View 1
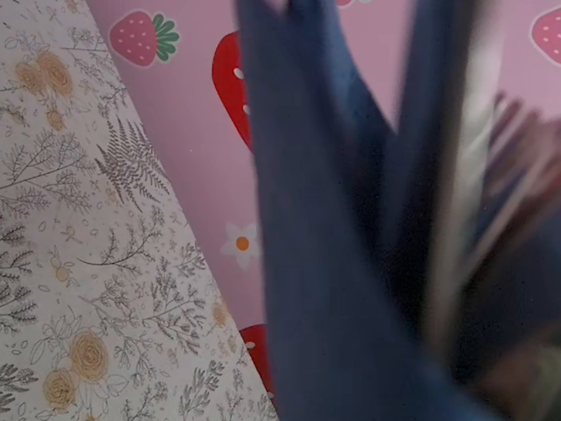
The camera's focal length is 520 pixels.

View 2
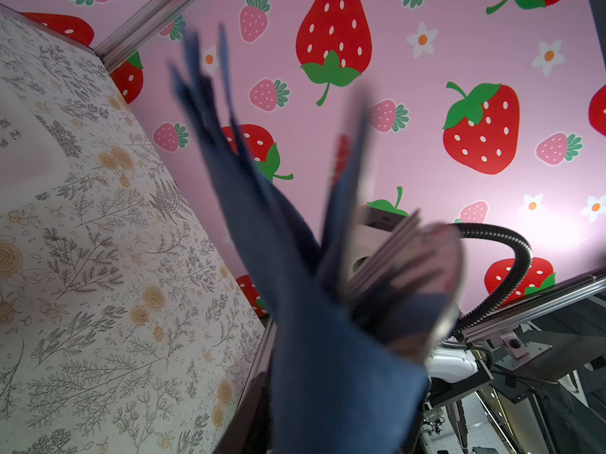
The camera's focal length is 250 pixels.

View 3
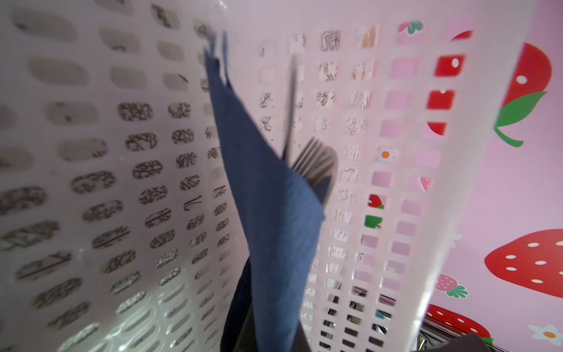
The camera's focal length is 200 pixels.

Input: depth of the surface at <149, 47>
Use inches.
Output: 2.7
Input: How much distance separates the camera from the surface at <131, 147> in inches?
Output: 2.8
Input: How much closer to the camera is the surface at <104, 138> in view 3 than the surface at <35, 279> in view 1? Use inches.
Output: 14.4
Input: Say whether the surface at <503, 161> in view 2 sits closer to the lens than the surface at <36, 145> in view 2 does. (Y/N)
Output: N
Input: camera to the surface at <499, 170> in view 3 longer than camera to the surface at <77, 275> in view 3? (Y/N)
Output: Y
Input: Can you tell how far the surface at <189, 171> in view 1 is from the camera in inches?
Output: 28.7
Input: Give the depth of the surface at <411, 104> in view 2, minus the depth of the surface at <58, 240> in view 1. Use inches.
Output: 4.7
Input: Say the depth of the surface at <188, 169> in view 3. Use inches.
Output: 3.7
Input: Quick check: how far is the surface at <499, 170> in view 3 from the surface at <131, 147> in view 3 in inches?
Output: 24.3
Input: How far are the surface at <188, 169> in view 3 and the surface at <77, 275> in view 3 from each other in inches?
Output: 2.1
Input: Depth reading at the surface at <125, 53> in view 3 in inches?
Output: 2.5
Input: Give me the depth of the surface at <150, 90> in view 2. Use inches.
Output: 25.5
